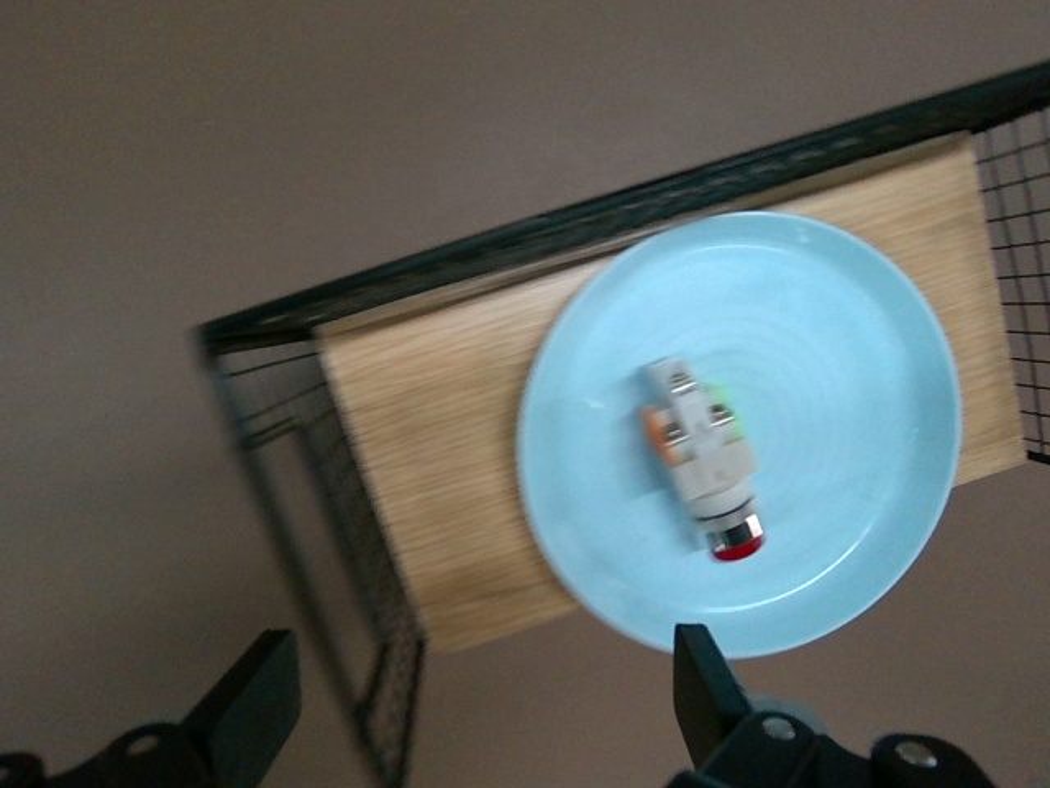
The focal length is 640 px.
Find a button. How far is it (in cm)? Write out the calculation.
Location: (701, 463)
Opposite edges: (657, 361), (755, 551)
Span in the image = √((755 - 657)² + (551 - 361)²) = 214 px
Real span ≈ 8.7 cm
Depth = focal length × real span / span in the image = 640 × 8.7 / 214 = 26.0 cm
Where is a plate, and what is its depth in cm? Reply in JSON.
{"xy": [821, 329], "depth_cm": 26.5}
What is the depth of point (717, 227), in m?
0.249
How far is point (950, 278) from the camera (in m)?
0.273
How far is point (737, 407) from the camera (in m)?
0.271
